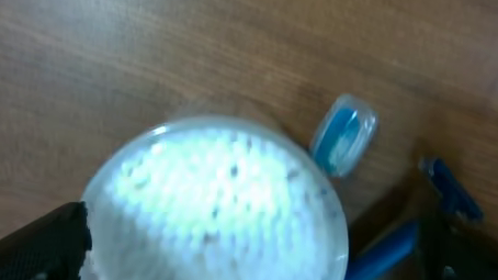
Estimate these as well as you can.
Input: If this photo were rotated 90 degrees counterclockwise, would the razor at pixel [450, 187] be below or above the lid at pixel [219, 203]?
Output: above
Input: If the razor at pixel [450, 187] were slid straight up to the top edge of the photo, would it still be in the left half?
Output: no
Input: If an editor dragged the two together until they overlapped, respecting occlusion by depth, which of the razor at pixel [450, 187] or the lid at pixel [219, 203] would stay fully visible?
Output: the lid
